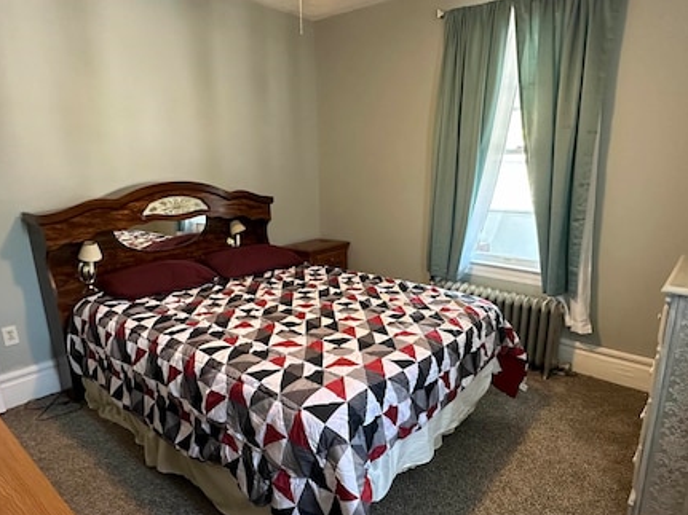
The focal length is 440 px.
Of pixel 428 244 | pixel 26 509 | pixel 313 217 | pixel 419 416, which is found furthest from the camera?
pixel 313 217

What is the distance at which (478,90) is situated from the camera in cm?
297

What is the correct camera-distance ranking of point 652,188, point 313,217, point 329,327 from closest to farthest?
1. point 329,327
2. point 652,188
3. point 313,217

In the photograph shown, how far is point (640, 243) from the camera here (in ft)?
8.35

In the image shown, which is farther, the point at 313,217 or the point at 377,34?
the point at 313,217

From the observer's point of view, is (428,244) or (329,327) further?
(428,244)

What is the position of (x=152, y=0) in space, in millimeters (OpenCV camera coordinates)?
(-1231, -1656, 3002)

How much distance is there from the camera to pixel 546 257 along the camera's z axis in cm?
276

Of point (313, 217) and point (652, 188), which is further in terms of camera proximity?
point (313, 217)

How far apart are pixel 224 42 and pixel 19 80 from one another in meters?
1.37

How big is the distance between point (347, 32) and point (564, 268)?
257 cm

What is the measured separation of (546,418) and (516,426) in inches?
8.2

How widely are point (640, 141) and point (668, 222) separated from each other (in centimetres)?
50

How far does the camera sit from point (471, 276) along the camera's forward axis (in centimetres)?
331

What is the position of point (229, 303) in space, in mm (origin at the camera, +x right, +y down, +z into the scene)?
(-618, 260, 2404)

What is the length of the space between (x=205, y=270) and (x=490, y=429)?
1.99 m

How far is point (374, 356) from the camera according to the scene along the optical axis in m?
1.68

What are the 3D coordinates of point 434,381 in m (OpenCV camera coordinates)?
(0.38, 0.52, 1.76)

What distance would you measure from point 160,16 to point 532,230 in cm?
290

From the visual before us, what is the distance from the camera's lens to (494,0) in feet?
9.50

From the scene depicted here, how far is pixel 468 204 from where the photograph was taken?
3.10 meters

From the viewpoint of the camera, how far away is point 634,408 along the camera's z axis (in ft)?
7.89

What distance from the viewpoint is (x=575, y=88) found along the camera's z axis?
8.40 ft
